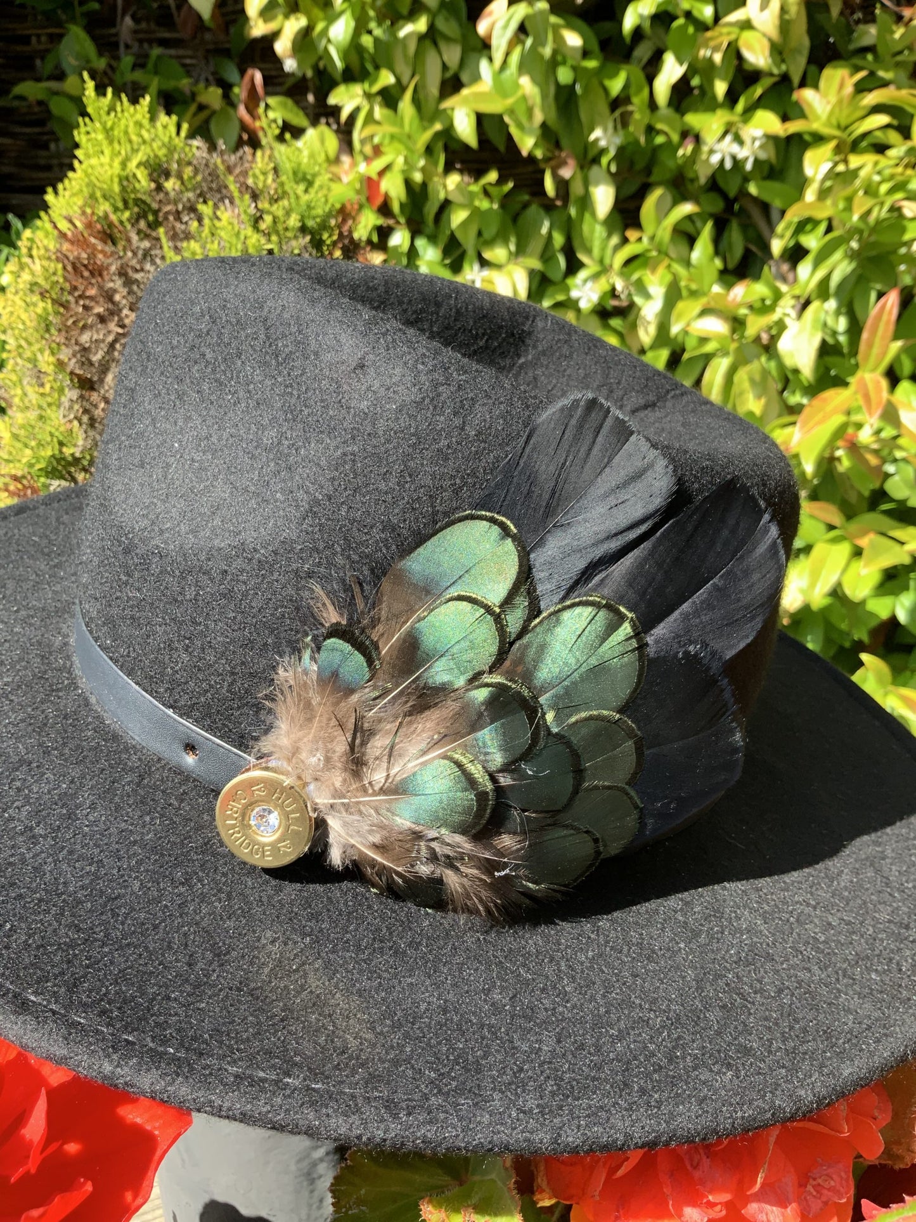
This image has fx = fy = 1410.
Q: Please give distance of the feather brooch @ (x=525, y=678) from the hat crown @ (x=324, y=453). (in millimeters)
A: About 72mm apart.
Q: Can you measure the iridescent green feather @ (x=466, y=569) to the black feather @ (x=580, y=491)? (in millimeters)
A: 34mm or so.
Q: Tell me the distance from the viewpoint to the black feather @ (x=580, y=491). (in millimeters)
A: That's 331mm.
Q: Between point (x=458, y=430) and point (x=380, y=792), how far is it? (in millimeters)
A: approx 88mm
